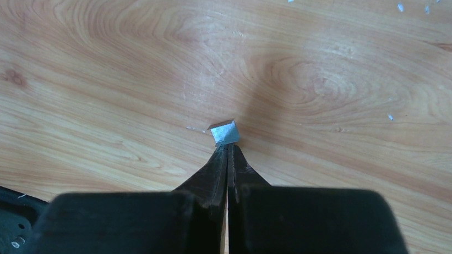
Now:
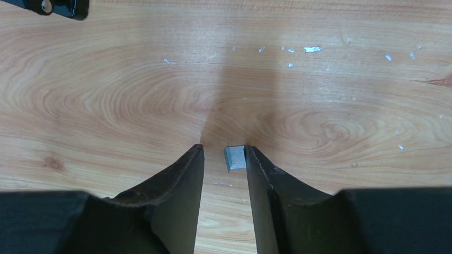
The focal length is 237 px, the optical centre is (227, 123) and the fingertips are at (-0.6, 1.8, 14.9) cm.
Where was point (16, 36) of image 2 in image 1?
out of view
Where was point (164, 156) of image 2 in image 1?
[137, 88]
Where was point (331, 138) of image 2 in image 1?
[319, 94]
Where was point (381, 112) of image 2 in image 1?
[378, 73]
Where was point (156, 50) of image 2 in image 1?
out of view
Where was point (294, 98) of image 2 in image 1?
[287, 41]
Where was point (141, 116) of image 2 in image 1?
[117, 36]
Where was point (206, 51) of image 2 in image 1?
out of view
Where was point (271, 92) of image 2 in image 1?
[264, 29]
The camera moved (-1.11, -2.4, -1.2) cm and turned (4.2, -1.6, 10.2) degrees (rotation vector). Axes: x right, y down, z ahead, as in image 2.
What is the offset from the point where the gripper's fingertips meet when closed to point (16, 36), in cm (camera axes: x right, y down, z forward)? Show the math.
Same point in image 1: out of view, so can't triangulate
Depth ~ 14.3 cm
Right of the camera ~ -12.9 cm
Down from the camera ~ -5.4 cm
From the fingertips = (right, down, depth) - fingertips = (-12.9, -5.4, 14.3) - (-0.6, 1.8, 14.9) = (-12.3, -7.2, -0.6) cm
Between the fingers? no
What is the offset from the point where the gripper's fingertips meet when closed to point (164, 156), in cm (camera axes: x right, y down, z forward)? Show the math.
Same point in image 1: (137, 88)
Lens distortion: small
With the camera's turn undone = (137, 88) rotated by (-4.2, 1.6, -10.2) degrees = (142, 121)
Parallax in y = 121 - 156 = -35 px
Pixels from centre = 121 - 123 = -2 px
Depth = (focal length * move down - pixels from centre * move ahead) / parallax = (237 * (-2.4) - (-2) * (-1.2)) / (-35) = (-568.8 - 2.4) / (-35) = -571.2 / (-35) = 16.3 cm
Right of the camera = (x - centre x) * depth / focal length = (164 - 227) * 16.3 / 237 = -4.3 cm
Down from the camera = (y - centre y) * depth / focal length = (156 - 123) * 16.3 / 237 = 2.3 cm
From the fingertips = (right, down, depth) - fingertips = (-4.3, 2.3, 16.3) - (-0.6, 1.8, 14.9) = (-3.7, 0.5, 1.4) cm
Between the fingers? maybe
